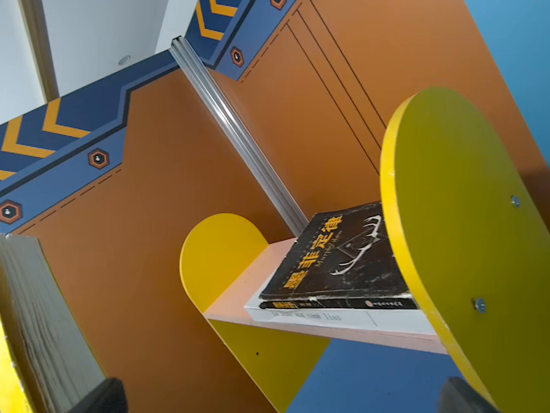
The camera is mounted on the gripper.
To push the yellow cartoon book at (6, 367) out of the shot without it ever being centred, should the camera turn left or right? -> right
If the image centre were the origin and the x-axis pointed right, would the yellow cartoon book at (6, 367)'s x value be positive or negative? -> negative
